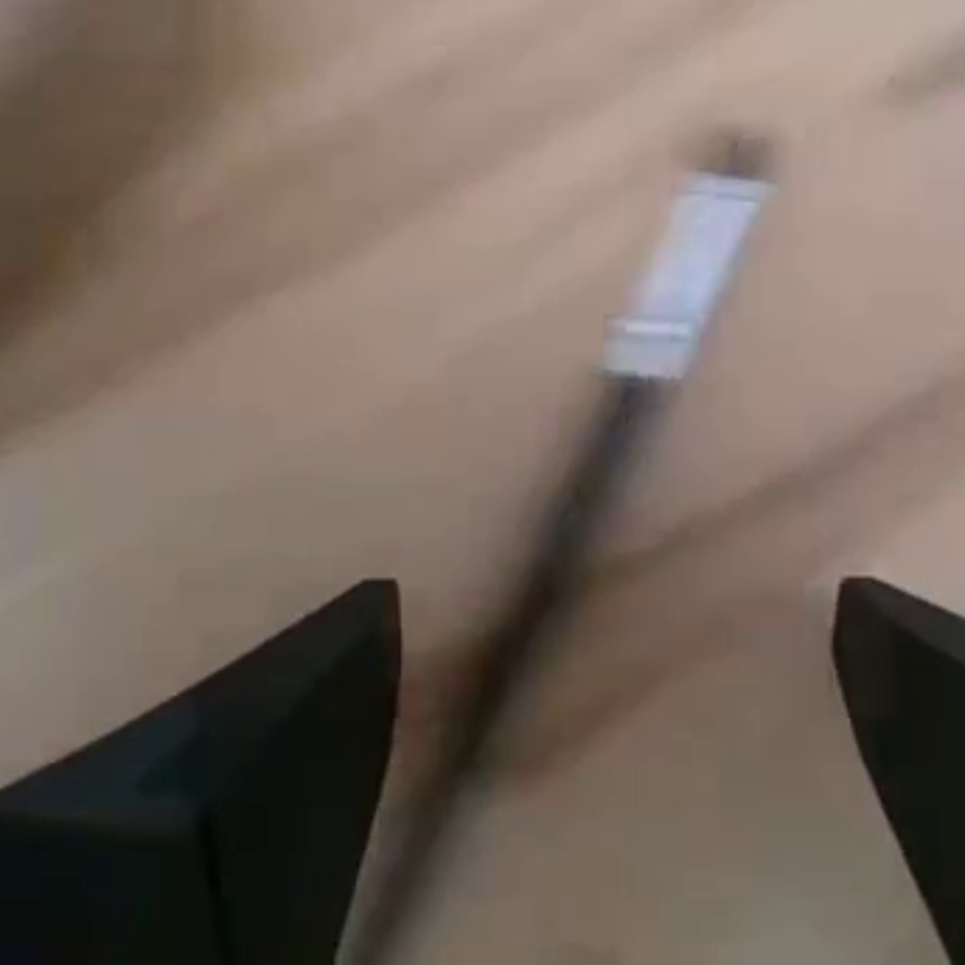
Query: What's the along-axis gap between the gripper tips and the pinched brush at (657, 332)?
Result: 2.4 cm
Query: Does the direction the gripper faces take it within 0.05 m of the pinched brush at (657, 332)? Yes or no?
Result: yes
